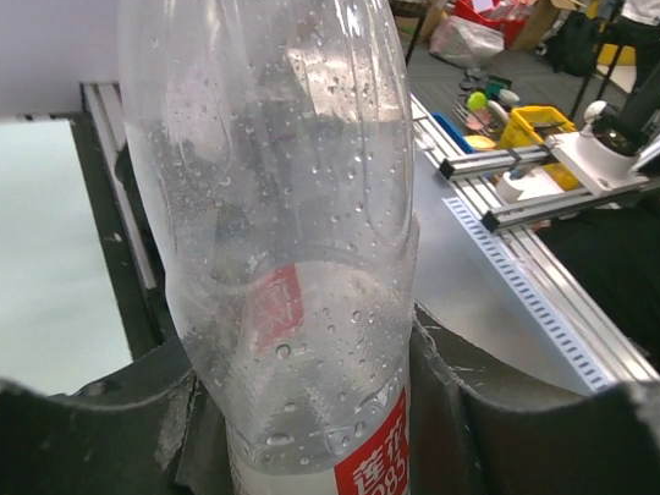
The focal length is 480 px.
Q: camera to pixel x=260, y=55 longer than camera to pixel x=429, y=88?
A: No.
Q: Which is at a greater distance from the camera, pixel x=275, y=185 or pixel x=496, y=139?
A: Pixel x=496, y=139.
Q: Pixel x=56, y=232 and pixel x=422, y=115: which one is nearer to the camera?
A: Pixel x=56, y=232.
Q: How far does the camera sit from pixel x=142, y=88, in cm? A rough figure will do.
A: Around 9 cm.
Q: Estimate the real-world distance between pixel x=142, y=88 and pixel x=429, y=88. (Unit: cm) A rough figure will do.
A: Around 275 cm.
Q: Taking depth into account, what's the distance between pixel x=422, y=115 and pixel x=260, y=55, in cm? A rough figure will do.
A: Around 85 cm.
